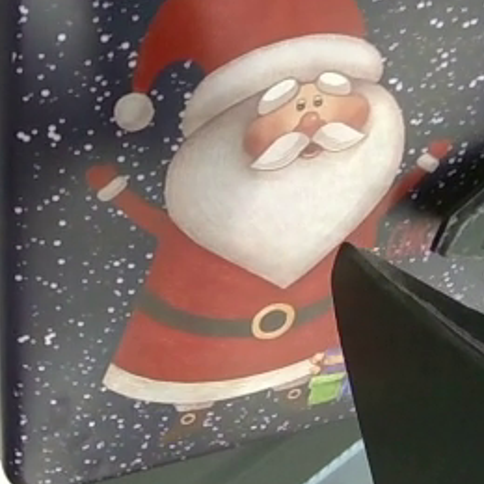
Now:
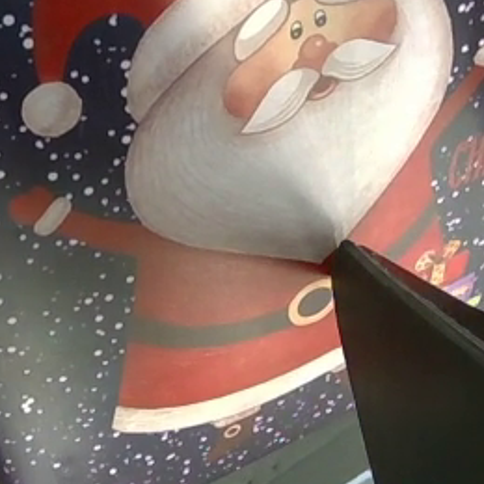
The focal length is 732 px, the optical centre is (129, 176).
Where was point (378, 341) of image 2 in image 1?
on the gripper
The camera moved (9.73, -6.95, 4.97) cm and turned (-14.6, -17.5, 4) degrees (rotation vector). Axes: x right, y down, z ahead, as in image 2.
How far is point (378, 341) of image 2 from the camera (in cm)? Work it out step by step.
In image 1: it moves with the camera, so can't triangulate
Estimated depth ≈ 12.2 cm
